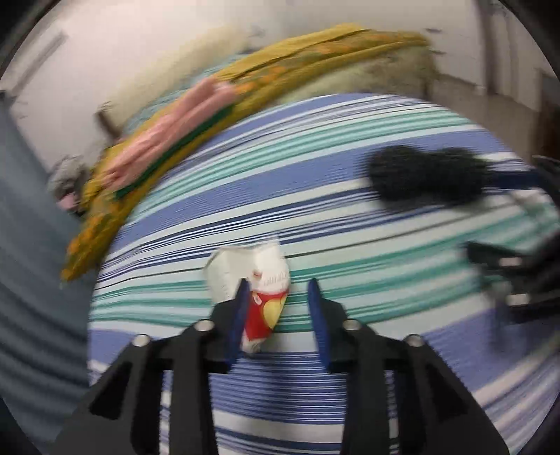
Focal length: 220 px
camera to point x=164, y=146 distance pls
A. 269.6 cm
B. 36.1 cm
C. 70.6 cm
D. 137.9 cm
B. 36.1 cm
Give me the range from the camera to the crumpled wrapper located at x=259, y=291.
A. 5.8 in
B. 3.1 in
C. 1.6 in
A. 5.8 in
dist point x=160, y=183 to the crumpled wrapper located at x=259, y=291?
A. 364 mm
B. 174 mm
A. 364 mm
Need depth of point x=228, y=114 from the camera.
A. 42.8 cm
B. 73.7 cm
A. 42.8 cm
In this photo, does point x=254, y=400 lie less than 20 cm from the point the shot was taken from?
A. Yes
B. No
A. Yes
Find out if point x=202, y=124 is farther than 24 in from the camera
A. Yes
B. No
B. No
